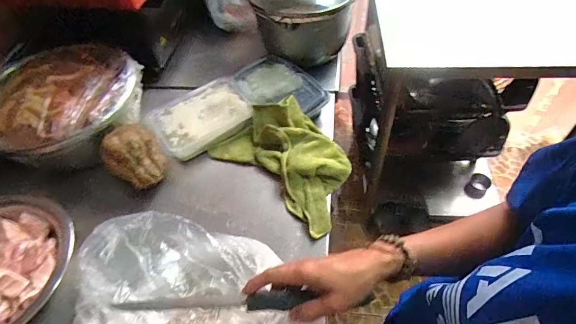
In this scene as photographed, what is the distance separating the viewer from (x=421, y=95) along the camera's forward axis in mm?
1268

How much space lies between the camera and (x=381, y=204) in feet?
4.545

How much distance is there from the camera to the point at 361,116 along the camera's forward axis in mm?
1516

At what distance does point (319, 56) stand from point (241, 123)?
10.67 inches

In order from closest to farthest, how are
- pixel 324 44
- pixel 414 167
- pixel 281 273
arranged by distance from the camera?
pixel 281 273 < pixel 324 44 < pixel 414 167

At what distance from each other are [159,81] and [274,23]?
11.84 inches

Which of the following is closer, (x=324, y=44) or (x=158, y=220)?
(x=158, y=220)

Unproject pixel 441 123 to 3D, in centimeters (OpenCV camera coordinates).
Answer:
(58.5, -14.6, 135.1)

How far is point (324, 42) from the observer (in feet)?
2.554

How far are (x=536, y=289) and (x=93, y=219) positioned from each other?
66.2cm

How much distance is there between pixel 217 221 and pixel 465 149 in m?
1.198

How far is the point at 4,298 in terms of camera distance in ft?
1.561

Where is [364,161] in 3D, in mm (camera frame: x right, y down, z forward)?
(319, -1, 1475)

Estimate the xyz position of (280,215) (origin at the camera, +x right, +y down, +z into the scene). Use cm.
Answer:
(-1.3, 9.1, 59.7)

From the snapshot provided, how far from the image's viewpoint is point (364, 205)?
1.538 meters

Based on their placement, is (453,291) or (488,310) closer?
(488,310)

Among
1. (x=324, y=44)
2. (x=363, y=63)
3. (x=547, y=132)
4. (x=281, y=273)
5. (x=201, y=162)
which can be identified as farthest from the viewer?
(x=547, y=132)

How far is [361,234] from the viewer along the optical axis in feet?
4.688

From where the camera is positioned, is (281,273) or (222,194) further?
(222,194)

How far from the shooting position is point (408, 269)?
36.8 cm

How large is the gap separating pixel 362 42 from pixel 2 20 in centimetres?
99.8

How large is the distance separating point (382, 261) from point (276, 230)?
247 millimetres

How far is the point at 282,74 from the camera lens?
761 mm
